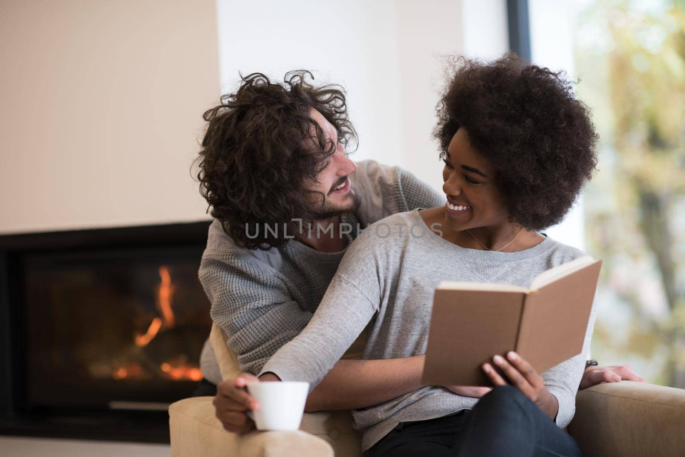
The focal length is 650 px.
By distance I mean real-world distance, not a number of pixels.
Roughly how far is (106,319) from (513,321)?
2084mm

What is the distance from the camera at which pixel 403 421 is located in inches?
51.4

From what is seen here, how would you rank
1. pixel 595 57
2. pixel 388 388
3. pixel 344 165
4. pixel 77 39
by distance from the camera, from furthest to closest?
pixel 595 57, pixel 77 39, pixel 344 165, pixel 388 388

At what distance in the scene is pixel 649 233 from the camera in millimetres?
3066

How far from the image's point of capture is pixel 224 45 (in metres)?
2.22

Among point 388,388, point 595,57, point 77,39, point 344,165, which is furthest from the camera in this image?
point 595,57

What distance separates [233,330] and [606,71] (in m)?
2.38

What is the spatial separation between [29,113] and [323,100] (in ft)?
4.99

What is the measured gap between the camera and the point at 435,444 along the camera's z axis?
1.24 metres

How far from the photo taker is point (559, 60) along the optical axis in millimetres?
2754

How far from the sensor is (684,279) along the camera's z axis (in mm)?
3061

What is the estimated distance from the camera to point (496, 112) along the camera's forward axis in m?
1.27

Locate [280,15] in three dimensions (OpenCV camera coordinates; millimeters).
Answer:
(-222, -766, 2320)

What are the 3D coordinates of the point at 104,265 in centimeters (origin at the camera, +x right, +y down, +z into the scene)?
(-97, 15, 262)

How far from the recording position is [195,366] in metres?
2.60

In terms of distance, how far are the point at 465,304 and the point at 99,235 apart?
1.81m

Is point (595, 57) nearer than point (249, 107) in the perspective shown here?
No

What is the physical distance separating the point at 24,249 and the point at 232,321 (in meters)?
1.59

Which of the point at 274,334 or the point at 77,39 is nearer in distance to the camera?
the point at 274,334

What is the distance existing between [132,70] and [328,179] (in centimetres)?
123

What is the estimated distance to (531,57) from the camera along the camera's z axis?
9.01ft

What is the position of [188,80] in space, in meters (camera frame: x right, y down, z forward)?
(-0.54, -0.52, 2.28)

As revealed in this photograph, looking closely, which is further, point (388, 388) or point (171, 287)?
point (171, 287)
